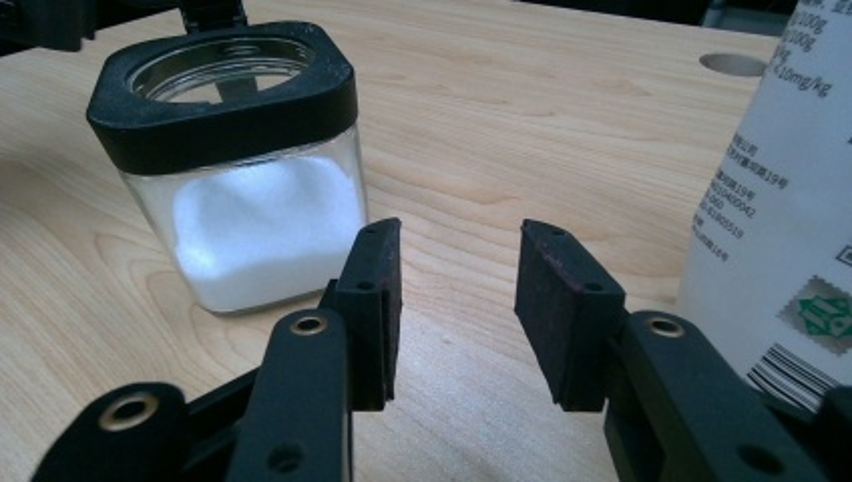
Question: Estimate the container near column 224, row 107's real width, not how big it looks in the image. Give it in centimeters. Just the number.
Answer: 6.8

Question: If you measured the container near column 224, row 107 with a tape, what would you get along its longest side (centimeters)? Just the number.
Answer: 10.2

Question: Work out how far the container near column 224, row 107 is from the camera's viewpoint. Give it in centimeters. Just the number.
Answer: 11.3

